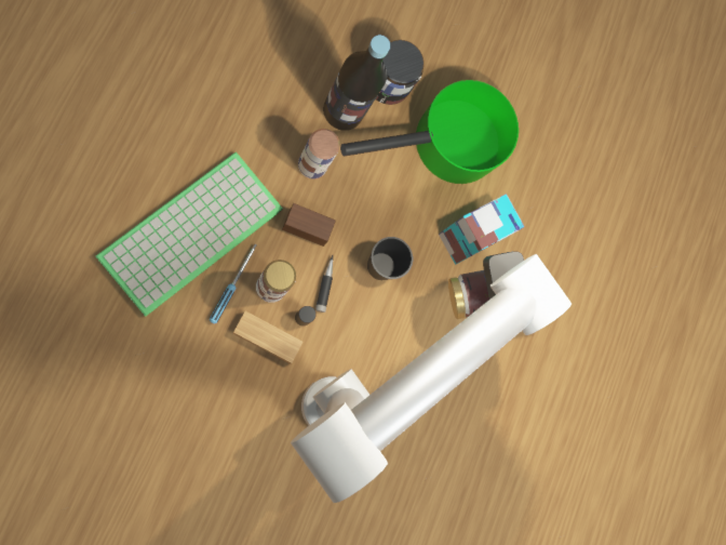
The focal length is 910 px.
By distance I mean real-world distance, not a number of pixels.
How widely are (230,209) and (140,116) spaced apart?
22.7cm

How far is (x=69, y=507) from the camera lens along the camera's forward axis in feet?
4.83

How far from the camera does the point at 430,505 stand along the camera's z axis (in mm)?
1594

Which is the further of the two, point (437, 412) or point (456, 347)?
point (437, 412)

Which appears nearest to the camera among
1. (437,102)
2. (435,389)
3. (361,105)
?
(435,389)

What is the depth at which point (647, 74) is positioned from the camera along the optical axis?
1827mm

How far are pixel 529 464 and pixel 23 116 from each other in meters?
1.07

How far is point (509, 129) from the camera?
1.68m

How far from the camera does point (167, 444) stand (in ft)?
4.98

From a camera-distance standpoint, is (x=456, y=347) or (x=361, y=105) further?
(x=361, y=105)

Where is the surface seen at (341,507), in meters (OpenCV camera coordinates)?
(-0.036, 0.401, 1.561)

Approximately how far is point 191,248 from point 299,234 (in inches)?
7.38

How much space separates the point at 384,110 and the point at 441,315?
1.290ft

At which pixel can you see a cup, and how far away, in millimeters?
(390,258), 1648 millimeters

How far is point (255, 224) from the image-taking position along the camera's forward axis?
1596 mm

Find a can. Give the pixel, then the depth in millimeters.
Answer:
(276, 280), 1466 millimeters

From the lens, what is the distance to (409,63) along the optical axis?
1604mm

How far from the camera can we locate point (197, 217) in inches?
61.96

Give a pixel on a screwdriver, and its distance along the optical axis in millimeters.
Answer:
[229,292], 1567 millimeters

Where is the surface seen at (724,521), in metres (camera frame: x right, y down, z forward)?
(0.677, 0.467, 1.704)

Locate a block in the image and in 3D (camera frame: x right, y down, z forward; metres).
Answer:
(268, 337), at (-0.161, 0.111, 1.560)
